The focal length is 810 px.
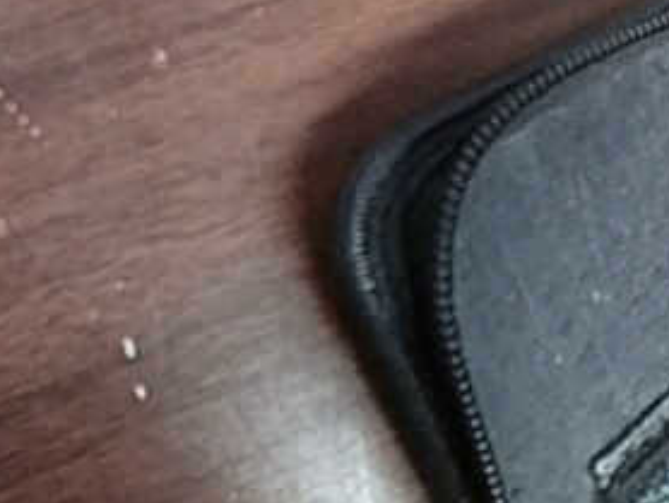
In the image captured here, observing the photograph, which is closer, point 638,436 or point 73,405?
point 73,405

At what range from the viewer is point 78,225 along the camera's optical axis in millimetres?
98

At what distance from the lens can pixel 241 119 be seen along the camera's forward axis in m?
0.107

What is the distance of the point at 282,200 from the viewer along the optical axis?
0.356 ft

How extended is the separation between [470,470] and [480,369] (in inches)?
0.54

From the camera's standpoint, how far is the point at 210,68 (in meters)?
0.106

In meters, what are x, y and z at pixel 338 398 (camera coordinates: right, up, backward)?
(0.001, -0.020, -0.110)

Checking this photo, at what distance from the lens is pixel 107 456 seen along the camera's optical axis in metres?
0.098

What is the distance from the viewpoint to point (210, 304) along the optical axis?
10.4 centimetres

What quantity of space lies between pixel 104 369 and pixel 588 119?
0.076m

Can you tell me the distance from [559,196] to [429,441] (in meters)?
0.039

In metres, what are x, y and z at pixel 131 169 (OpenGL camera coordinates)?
(-0.026, 0.011, -0.101)

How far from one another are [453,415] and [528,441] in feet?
0.053

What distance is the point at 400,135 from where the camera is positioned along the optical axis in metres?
0.101

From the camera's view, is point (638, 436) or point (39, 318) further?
point (638, 436)

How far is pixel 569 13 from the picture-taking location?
12.8 centimetres

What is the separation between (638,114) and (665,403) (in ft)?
0.148

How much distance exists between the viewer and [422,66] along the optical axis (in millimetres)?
117

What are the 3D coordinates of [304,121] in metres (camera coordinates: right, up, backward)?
(-0.004, 0.018, -0.110)

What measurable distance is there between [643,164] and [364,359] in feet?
0.173
